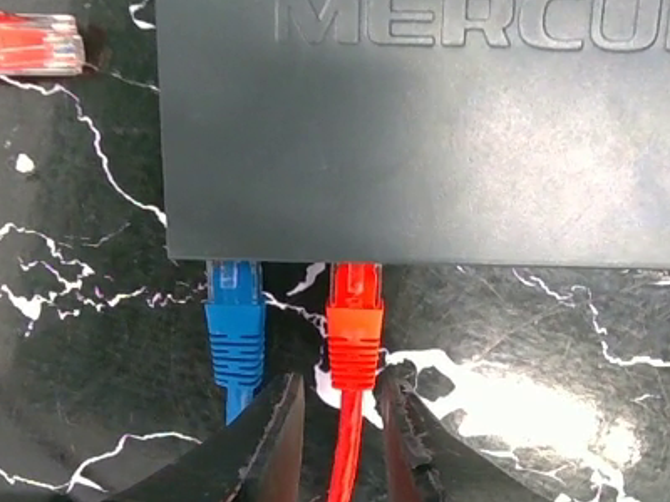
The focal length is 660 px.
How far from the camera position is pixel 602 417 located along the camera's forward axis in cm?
17.0

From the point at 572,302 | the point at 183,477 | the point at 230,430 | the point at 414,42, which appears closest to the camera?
the point at 183,477

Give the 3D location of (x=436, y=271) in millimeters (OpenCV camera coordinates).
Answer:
(26, 6, 166)

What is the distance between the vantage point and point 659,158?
0.134 meters

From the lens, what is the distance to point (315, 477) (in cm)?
17.7

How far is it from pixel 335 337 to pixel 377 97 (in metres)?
0.055

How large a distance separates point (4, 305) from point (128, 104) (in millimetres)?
63

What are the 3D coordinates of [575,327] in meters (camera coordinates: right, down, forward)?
(0.062, 0.020, 0.167)

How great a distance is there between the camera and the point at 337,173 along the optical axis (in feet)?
0.453

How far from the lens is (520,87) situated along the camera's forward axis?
13.3 centimetres

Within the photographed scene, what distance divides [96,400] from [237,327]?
5.3 centimetres

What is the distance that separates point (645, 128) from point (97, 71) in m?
0.125

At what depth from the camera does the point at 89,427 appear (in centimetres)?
17.8

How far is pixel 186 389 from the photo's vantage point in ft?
0.574

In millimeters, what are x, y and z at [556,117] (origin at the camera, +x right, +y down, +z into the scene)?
(45, -27, 134)

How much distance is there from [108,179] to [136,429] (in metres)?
0.068

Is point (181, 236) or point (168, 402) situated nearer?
point (181, 236)

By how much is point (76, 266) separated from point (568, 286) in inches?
5.00

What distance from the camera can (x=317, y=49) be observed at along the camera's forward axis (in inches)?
5.29

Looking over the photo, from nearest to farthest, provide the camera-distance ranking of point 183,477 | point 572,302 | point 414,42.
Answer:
point 183,477 → point 414,42 → point 572,302

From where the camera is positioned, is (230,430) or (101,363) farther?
(101,363)

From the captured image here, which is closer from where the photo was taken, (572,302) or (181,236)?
(181,236)

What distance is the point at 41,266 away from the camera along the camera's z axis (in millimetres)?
171
